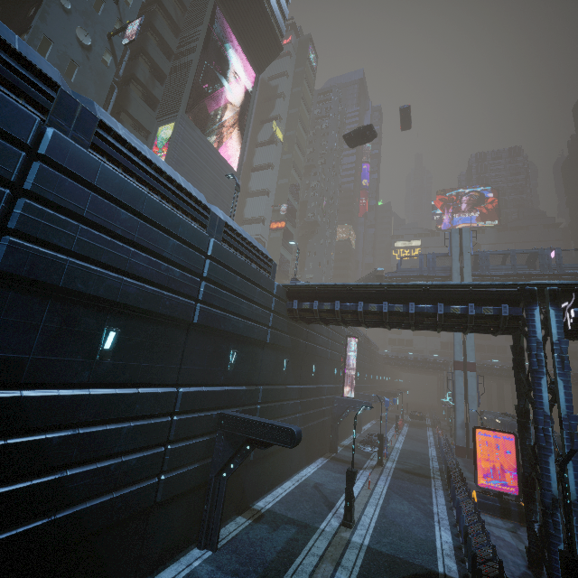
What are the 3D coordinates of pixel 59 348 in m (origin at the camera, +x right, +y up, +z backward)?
(-5.67, -1.46, -7.13)

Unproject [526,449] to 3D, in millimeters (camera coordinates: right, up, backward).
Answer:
(11361, -7653, -13797)

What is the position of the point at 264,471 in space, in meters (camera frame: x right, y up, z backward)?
(-1.40, -10.33, -16.33)

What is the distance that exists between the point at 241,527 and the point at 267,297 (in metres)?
10.8

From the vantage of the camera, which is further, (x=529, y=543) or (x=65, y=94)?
(x=529, y=543)

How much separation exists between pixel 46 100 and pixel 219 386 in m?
11.0

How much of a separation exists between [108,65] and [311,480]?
32.5 meters

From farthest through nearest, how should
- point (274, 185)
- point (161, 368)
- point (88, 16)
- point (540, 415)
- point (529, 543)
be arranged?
point (274, 185)
point (88, 16)
point (529, 543)
point (540, 415)
point (161, 368)

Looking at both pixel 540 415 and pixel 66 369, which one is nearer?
pixel 66 369

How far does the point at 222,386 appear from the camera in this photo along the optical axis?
12.9 meters

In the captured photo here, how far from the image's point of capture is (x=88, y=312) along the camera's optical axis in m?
7.77

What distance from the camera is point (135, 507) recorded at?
8805 millimetres

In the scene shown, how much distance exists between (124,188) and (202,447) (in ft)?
32.2

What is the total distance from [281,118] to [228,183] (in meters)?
40.3

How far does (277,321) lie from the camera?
17.3 metres

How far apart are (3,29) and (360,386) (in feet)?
139

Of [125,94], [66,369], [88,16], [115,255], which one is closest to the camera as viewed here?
[66,369]

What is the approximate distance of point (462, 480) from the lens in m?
21.0

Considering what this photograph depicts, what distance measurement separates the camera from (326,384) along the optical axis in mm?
27500

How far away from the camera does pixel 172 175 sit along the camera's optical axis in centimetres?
1090

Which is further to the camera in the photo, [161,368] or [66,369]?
[161,368]

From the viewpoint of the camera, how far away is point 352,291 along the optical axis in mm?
16594

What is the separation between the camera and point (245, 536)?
40.3 feet
